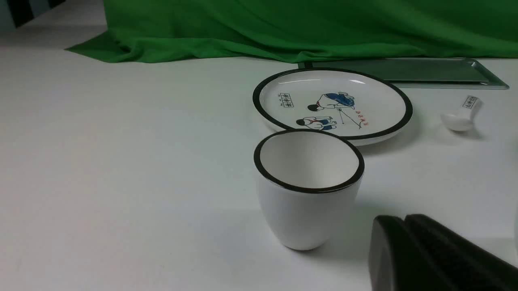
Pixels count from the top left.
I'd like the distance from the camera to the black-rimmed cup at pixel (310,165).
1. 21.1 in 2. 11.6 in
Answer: 2. 11.6 in
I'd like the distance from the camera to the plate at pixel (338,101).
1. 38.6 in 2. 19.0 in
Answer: 2. 19.0 in
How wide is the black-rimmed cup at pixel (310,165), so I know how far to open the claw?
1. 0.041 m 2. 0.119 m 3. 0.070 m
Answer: 3. 0.070 m
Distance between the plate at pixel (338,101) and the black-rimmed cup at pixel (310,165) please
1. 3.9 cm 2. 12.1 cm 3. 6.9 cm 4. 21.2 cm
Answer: 4. 21.2 cm
